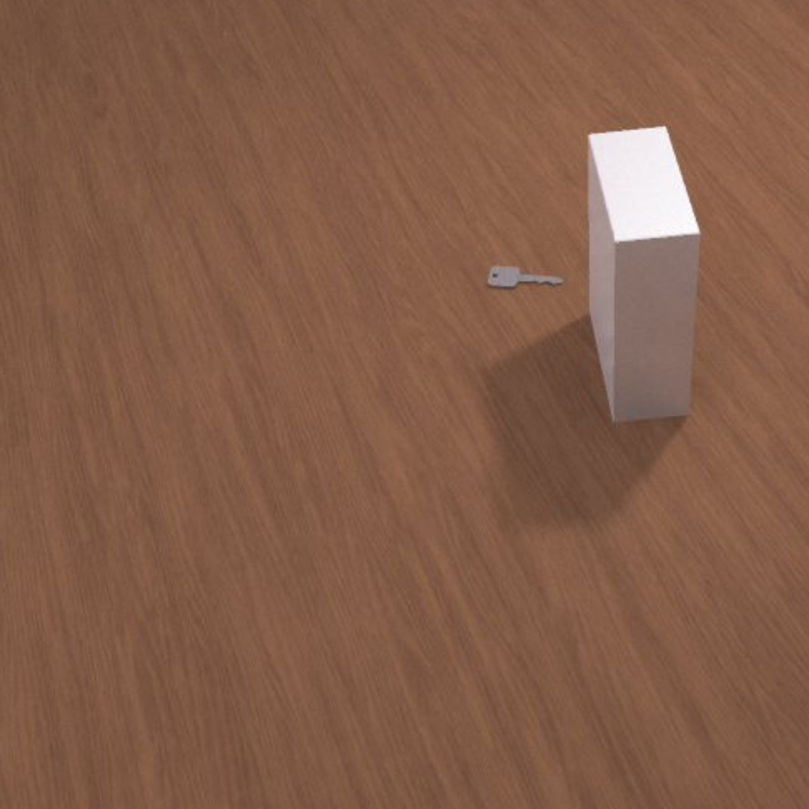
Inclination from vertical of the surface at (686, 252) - 0 deg
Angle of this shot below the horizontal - 45 deg
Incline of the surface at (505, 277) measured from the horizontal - 1 deg
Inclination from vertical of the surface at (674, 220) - 90 deg
